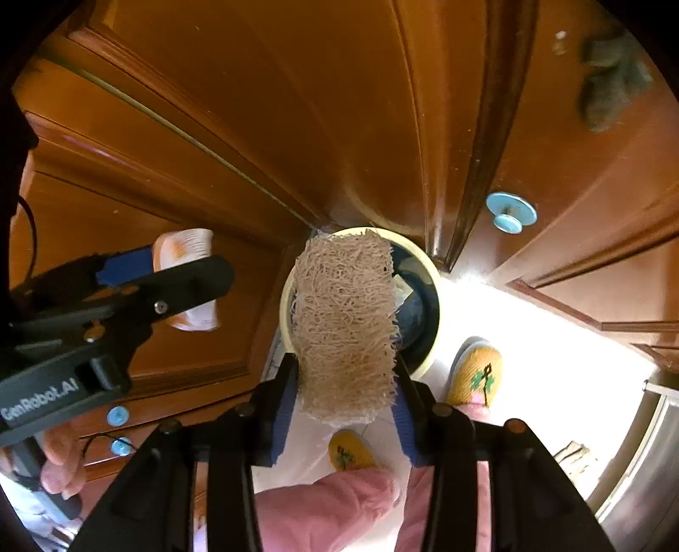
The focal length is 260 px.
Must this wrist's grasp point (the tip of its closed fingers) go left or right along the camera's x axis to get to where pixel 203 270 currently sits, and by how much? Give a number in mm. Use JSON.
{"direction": "left", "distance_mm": 58}

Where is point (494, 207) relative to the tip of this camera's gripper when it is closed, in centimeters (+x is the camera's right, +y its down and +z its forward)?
(10.1, -9.3, 1.4)

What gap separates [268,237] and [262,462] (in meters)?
0.436

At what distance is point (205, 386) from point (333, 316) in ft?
1.402

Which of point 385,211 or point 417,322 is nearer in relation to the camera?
point 385,211

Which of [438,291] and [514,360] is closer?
[438,291]

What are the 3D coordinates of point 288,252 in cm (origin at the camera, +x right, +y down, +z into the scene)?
(-11.0, -8.3, 53.9)

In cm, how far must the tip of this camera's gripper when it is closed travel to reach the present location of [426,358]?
23.2

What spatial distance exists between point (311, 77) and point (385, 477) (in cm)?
64.4

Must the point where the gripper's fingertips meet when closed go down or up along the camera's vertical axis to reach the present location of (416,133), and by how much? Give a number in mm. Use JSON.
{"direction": "up", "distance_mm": 127}

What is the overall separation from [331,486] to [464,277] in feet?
1.544

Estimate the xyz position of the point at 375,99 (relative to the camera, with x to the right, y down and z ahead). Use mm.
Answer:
(18, -101, 108)

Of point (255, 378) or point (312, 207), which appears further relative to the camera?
point (255, 378)

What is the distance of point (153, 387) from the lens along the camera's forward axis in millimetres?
296

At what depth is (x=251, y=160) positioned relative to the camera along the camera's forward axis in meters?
0.276

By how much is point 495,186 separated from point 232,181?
334 mm

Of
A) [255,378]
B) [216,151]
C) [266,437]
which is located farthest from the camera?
[255,378]

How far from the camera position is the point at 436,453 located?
0.063 m

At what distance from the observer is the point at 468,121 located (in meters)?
0.094

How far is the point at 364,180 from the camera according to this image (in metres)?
0.224

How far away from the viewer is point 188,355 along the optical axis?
35.8cm

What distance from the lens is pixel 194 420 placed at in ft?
1.300

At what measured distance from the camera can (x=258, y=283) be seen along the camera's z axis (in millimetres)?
482

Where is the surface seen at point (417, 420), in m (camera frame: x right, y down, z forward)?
(0.025, 0.042, 0.076)

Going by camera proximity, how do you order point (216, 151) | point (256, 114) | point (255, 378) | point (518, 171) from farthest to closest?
point (255, 378), point (216, 151), point (256, 114), point (518, 171)

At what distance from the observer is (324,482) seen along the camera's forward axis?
0.432 meters

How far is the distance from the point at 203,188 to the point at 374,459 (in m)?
0.643
